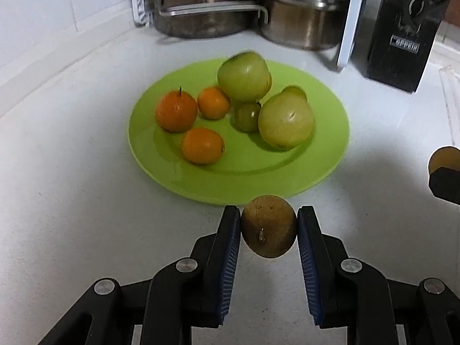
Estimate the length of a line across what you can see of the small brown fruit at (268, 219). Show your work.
Physical size: about 2.8 cm
Opposite edges: (268, 195), (268, 258)
Size in the image = 258 - 195 = 63 px
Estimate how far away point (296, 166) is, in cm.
23.4
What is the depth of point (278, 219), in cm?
11.2
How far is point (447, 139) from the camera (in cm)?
30.2
